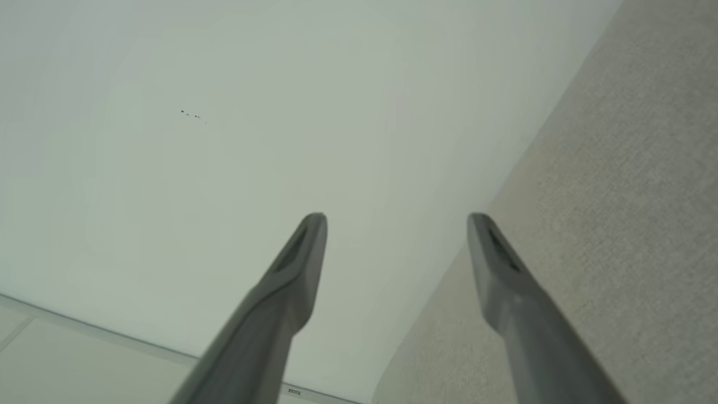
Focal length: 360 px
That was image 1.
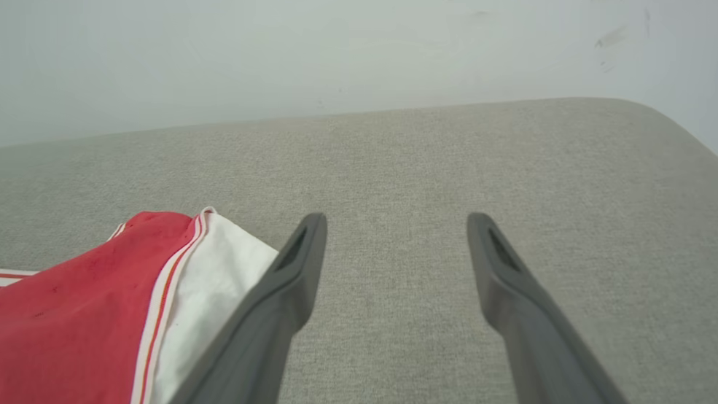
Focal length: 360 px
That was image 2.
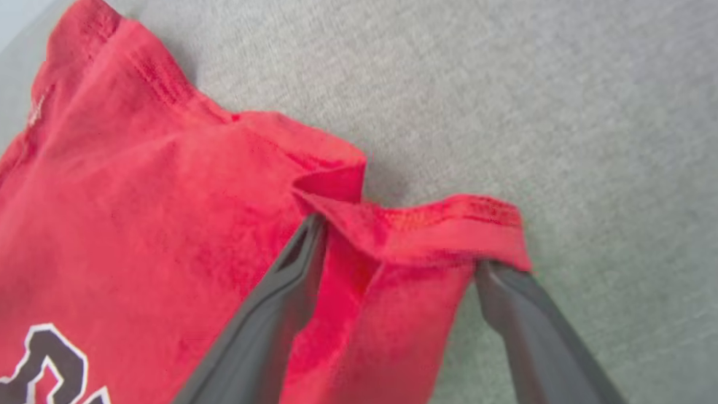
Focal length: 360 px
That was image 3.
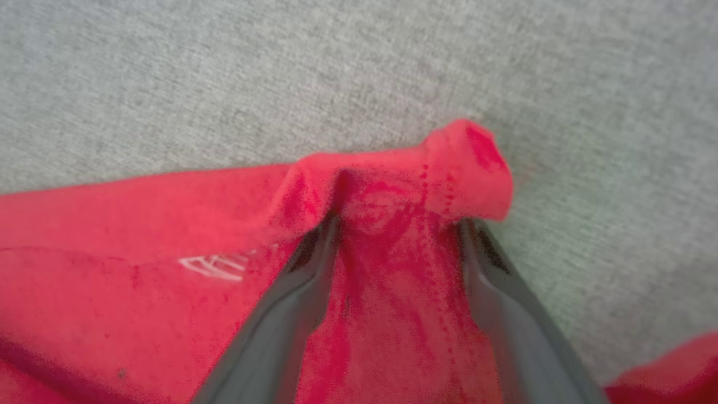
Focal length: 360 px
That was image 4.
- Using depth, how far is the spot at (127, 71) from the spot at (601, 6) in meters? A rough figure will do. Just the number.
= 0.13
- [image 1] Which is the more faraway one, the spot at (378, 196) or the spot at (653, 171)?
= spot at (378, 196)
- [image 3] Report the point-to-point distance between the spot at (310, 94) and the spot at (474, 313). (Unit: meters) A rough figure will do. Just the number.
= 0.11
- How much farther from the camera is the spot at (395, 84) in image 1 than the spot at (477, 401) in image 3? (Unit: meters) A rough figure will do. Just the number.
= 0.47
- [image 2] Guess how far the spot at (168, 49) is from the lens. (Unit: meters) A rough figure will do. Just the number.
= 0.59
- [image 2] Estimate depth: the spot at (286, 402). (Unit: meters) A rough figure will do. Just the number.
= 0.20
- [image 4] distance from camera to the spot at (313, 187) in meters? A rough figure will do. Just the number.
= 0.09
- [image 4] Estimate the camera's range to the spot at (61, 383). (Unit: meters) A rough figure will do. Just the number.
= 0.12
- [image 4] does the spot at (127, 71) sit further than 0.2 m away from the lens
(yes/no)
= no
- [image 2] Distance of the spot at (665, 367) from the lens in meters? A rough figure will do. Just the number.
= 0.18
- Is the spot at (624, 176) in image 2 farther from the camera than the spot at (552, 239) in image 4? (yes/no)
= yes
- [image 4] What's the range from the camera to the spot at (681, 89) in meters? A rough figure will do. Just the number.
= 0.08
